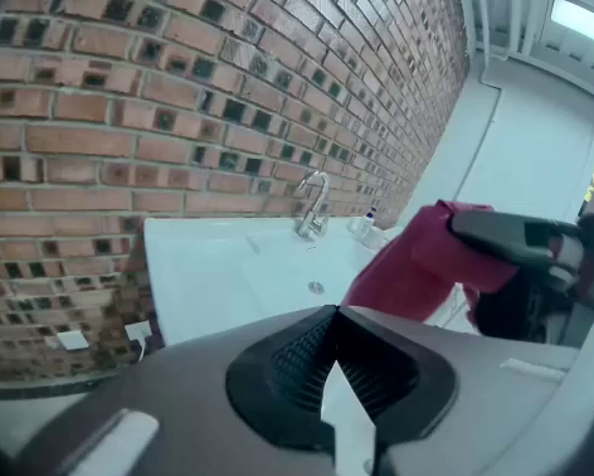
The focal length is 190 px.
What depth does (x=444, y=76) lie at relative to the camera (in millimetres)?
754

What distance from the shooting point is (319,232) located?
2.192 feet

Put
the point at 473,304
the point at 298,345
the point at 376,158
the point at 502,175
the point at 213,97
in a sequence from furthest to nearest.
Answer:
the point at 502,175
the point at 376,158
the point at 213,97
the point at 473,304
the point at 298,345

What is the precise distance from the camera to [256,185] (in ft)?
1.773

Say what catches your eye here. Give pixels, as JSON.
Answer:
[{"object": "cloth", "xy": [413, 266]}]

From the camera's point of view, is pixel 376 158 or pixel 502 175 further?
pixel 502 175

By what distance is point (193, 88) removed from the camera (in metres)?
0.300

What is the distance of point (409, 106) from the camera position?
0.737 meters

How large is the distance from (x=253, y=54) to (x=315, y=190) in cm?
48.6

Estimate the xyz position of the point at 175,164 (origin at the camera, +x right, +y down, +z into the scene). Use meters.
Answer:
(-0.272, -0.153, 0.377)

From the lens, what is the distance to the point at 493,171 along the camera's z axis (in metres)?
1.008

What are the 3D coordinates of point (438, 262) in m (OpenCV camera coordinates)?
(0.103, 0.021, 0.116)

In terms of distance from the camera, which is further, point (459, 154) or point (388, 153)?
point (459, 154)

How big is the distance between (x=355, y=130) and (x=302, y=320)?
2.415ft

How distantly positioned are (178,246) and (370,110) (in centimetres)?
78.5

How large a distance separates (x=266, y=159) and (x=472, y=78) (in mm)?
2165

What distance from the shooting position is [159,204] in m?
0.405

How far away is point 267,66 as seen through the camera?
0.342m
